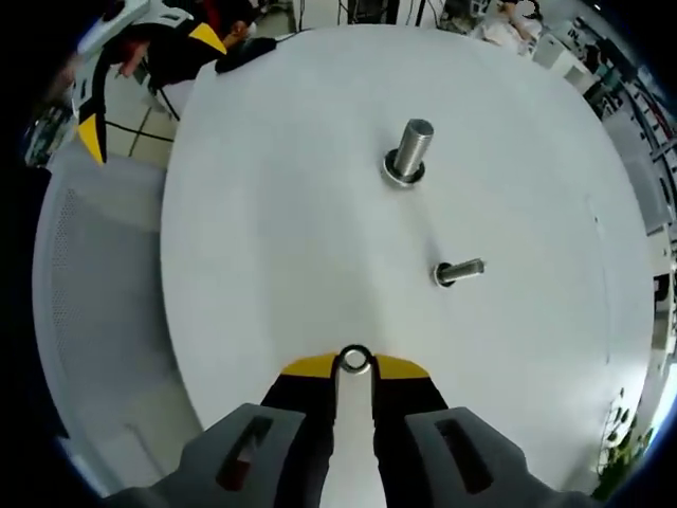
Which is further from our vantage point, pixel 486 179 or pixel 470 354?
pixel 486 179

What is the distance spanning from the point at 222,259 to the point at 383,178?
15.5cm

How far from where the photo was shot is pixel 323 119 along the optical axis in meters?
0.197

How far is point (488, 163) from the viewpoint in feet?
0.614

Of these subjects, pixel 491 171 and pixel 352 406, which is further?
pixel 491 171

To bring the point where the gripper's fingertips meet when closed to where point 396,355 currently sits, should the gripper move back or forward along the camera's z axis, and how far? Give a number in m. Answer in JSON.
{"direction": "forward", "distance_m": 0.032}

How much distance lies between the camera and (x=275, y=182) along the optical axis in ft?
0.603

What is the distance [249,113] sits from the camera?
202mm

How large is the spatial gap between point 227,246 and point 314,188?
0.293 ft

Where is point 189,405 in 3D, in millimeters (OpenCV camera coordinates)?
(-161, 151, 150)

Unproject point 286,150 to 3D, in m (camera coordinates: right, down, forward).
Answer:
(-0.057, -0.102, 0.190)

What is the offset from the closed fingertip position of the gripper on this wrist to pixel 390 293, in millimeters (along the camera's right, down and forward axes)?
(29, -35, 40)

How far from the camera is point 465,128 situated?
196 millimetres

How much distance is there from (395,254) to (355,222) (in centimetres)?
3.9

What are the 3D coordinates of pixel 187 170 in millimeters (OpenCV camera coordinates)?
(-177, -98, 191)

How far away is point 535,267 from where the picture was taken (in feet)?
0.548

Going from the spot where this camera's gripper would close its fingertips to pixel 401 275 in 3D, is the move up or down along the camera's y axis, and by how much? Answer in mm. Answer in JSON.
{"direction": "up", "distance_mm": 49}

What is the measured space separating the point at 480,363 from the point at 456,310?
0.185 ft

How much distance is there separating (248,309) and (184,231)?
0.347 feet

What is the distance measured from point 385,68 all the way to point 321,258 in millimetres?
267

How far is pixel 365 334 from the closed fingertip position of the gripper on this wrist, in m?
0.037

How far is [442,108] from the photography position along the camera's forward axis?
7.91 inches

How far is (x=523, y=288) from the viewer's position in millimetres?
164

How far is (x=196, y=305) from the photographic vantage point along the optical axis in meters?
0.165

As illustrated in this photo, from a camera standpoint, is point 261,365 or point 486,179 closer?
point 261,365
